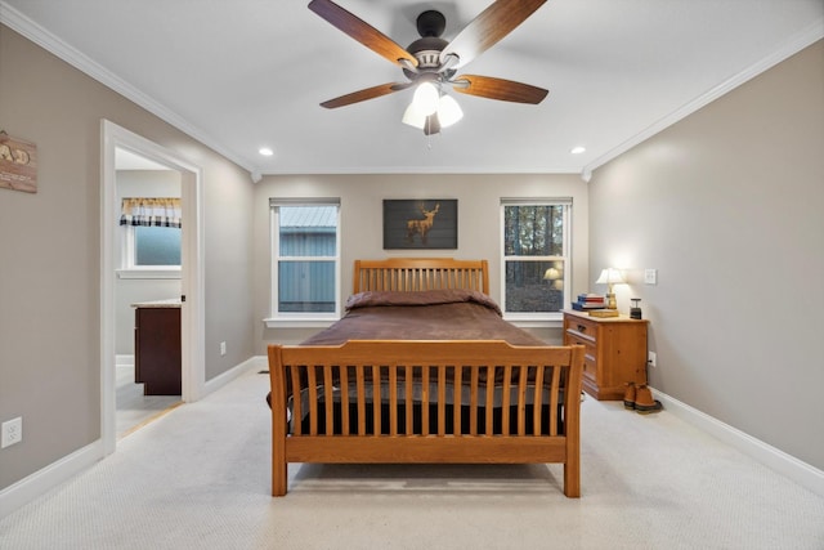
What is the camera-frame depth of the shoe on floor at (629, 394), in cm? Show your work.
Edges: (630, 382), (628, 409)
True size across the line of sight ≈ 22.1 cm
Size in pixels = √((630 − 628)² + (409 − 382)²) = 27 px
Focal length ≈ 340 px
Depth = focal length × true size ÷ size in pixels = 340 × 22.1 ÷ 27 = 278.3 cm
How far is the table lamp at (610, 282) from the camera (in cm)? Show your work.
Edges: (611, 267), (611, 309)
True size across the line of sight ≈ 39.9 cm
Size in pixels = 309 − 267 = 42 px
Depth = focal length × true size ÷ size in pixels = 340 × 39.9 ÷ 42 = 323.0 cm
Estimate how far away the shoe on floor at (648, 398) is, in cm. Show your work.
Edges: (643, 384), (643, 413)
True size across the line of sight ≈ 23.5 cm
Size in pixels = 413 − 384 = 29 px
Depth = focal length × true size ÷ size in pixels = 340 × 23.5 ÷ 29 = 275.5 cm
